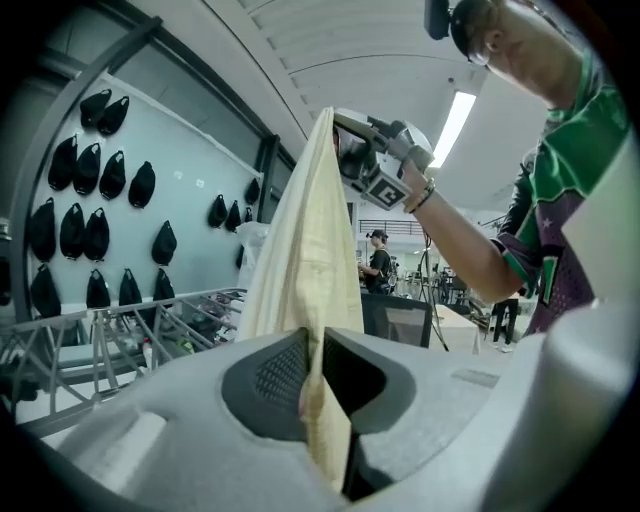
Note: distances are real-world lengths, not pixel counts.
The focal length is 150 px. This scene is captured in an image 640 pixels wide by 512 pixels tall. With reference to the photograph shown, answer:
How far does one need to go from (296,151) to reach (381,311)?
7.109 ft

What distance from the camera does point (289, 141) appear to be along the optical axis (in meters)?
1.691

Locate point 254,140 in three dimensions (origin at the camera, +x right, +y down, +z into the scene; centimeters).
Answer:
(-71.2, -130.8, 146.0)

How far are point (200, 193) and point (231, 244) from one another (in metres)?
0.506

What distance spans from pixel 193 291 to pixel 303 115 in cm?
214.3

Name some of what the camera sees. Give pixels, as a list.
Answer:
- fabric [305,241]

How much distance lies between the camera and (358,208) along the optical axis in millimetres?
7044

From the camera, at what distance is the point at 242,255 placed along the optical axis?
138.8 cm

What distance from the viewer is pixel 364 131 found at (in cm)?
19.1

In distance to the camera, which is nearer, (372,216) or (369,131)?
(369,131)

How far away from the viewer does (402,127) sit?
0.181m

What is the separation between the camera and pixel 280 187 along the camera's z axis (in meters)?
2.053

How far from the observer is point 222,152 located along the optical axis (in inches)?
40.98

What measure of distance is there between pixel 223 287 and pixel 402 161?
1437mm

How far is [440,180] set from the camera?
2.285 metres

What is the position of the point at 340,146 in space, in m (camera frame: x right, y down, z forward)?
(0.040, -0.173, 0.216)

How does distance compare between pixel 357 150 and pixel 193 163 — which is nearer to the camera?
pixel 357 150
